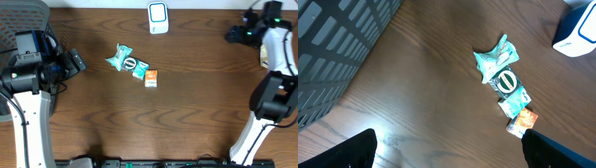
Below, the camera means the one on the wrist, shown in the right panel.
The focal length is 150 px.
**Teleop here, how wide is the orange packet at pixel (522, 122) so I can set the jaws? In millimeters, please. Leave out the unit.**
51

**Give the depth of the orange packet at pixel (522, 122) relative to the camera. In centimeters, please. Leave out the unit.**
37.9

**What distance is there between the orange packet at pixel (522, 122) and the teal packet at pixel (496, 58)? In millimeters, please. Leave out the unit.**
176

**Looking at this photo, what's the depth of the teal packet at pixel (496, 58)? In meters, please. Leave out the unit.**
0.358

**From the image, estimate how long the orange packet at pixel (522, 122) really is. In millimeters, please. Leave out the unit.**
74

